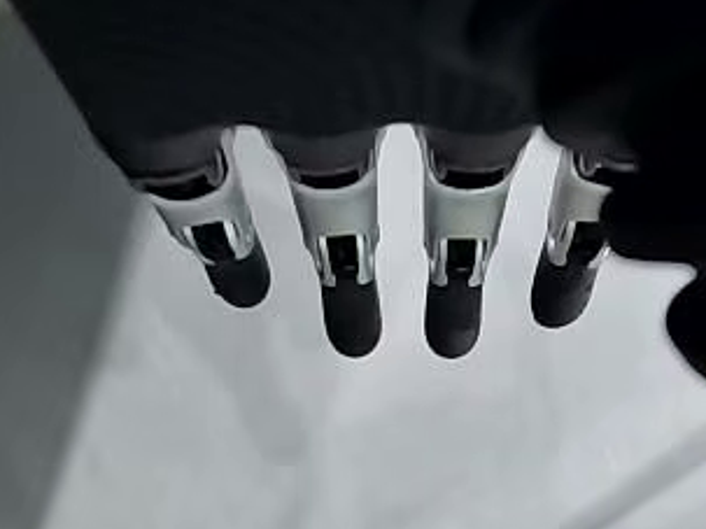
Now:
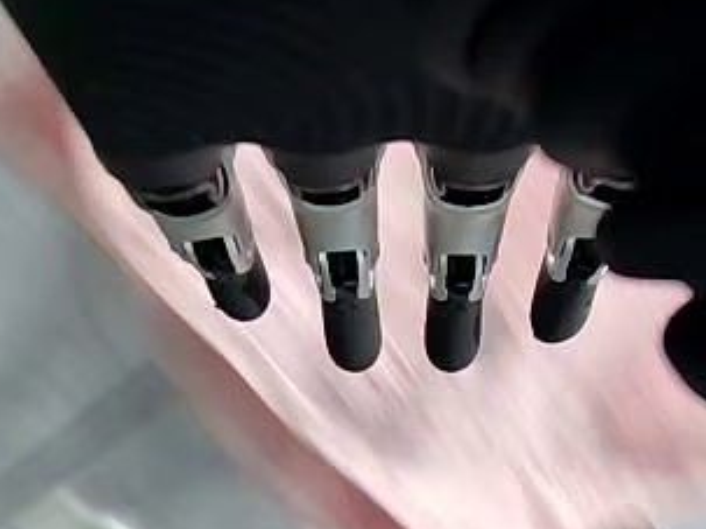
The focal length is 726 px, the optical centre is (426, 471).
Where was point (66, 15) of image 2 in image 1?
on the gripper
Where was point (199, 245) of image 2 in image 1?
on the gripper
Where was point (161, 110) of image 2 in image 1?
on the gripper
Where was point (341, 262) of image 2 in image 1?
on the gripper
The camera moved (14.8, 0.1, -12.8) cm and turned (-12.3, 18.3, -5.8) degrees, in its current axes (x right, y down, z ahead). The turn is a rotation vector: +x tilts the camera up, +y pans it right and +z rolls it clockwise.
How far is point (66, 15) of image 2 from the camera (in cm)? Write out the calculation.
Match in image 1: it moves with the camera, so can't triangulate
Depth ≈ 7.0 cm
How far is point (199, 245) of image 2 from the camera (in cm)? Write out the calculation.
Match in image 1: it moves with the camera, so can't triangulate
Depth ≈ 13.7 cm
